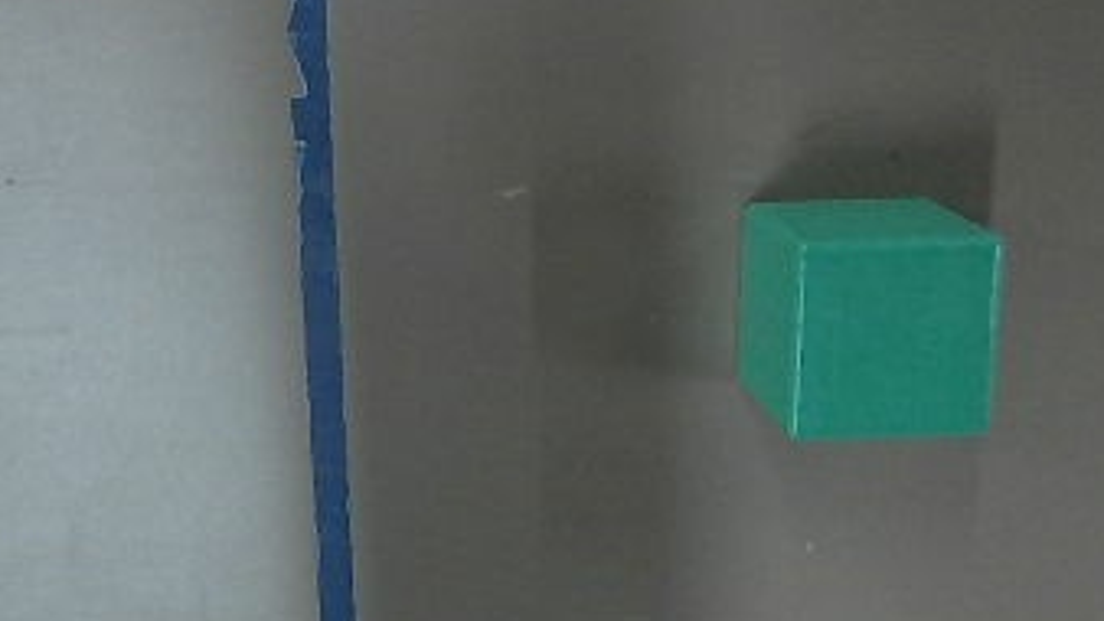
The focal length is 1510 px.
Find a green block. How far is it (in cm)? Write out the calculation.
Position in the image: (867, 318)
Opposite edges: (739, 318), (1001, 318)
Size in the image = 1001 - 739 = 262 px
True size ≈ 6.4 cm
Depth = focal length * true size / size in the image = 1510 * 6.4 / 262 = 36.9 cm
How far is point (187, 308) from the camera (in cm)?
40.5
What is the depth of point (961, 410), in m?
0.373
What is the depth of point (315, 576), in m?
0.428
